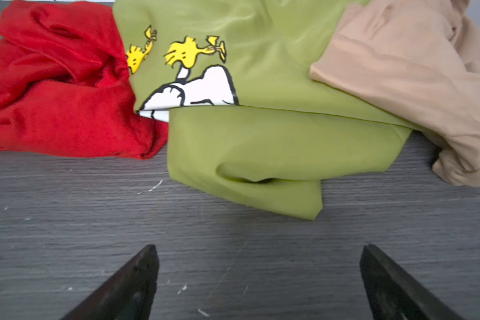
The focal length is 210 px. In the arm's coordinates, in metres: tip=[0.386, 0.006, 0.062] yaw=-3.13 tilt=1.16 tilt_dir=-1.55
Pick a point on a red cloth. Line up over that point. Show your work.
Red cloth: pixel (55, 96)
Where the gripper would land: (261, 274)
Gap right in the picture ≈ -0.153 m
Gap up in the picture ≈ 0.101 m
Picture right, in the arm's axes = (cos(yaw), sin(yaw)) = (cos(-3.13), sin(-3.13)) = (-1.000, -0.012)
Picture up, in the arm's axes = (-sin(yaw), cos(yaw)) = (0.012, -1.000)
Move = gap right * picture right + gap up * picture up = -0.153 * (-1.000, -0.012) + 0.101 * (0.012, -1.000) = (0.154, -0.099) m
Target = tip + move = (0.386, 0.006) + (0.154, -0.099) = (0.540, -0.093) m
Distance to move = sqrt(0.154^2 + (-0.099)^2) = 0.183 m
Already lined up (within 0.02 m)? 0.183 >= 0.02, so no
